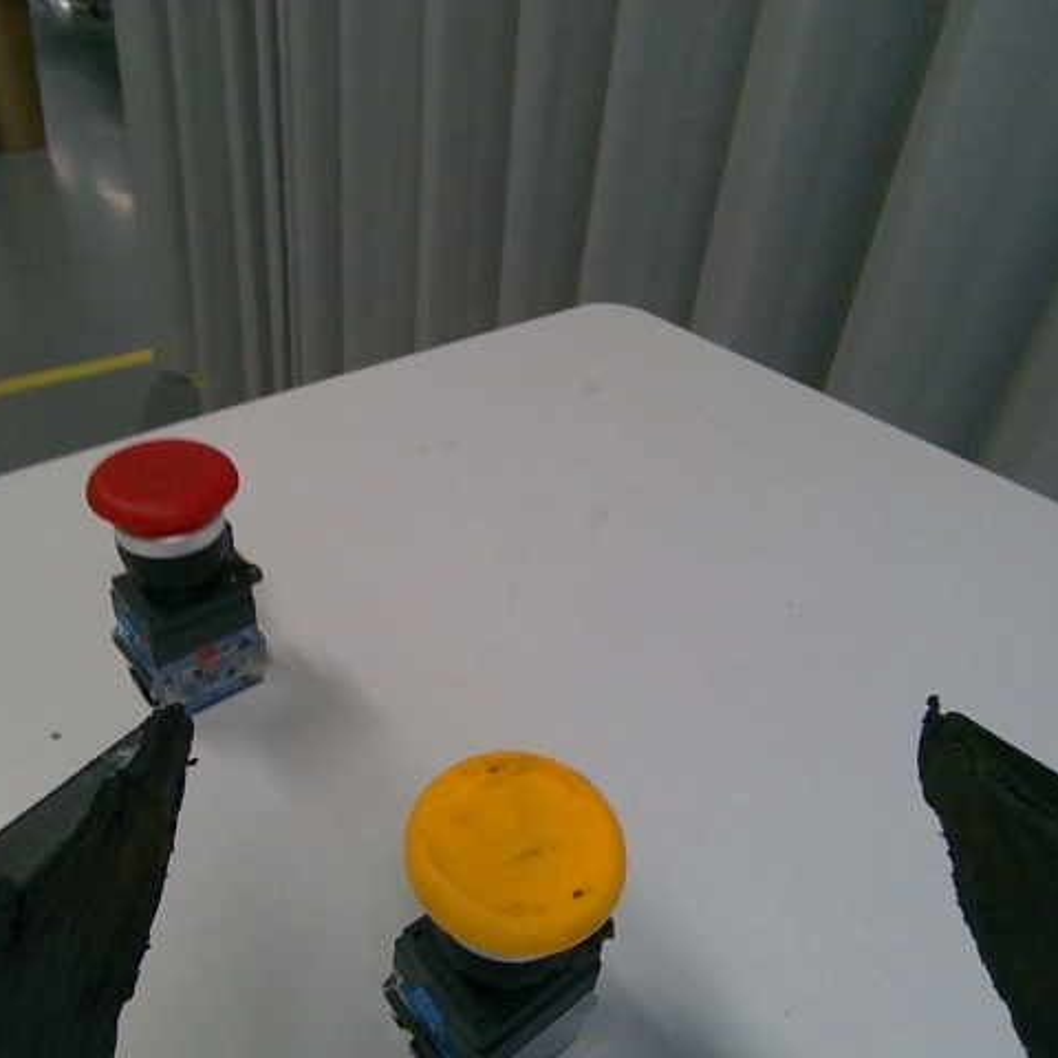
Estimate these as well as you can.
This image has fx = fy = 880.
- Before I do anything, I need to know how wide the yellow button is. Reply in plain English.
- My estimate is 1.5 inches.
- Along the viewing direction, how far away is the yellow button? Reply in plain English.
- It's about 6.0 inches away.
